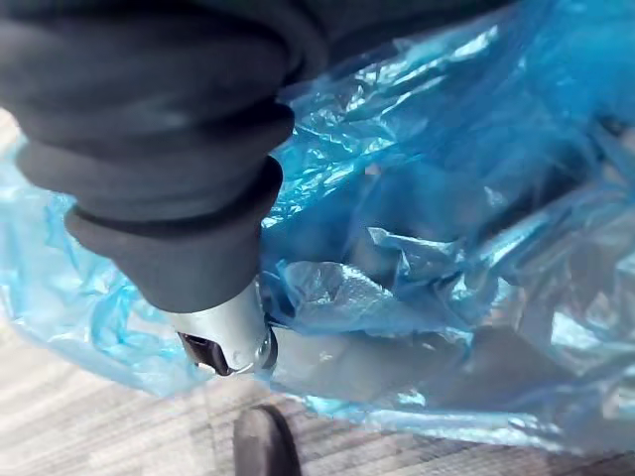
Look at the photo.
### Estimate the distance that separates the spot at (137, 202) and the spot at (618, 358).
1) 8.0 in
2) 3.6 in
1

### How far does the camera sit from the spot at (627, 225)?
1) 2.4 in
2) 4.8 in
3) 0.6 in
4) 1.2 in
2

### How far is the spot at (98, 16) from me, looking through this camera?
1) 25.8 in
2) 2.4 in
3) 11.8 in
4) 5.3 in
2

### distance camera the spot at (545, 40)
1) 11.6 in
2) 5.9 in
2

